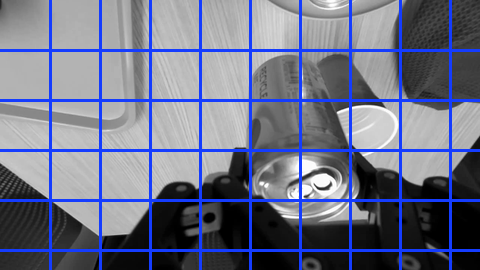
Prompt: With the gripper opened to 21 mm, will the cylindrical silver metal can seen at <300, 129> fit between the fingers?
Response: no

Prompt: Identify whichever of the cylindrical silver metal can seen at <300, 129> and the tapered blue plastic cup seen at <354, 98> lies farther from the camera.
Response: Looking at the cylindrical silver metal can seen at <300, 129> and the tapered blue plastic cup seen at <354, 98>, the one further back is the tapered blue plastic cup.

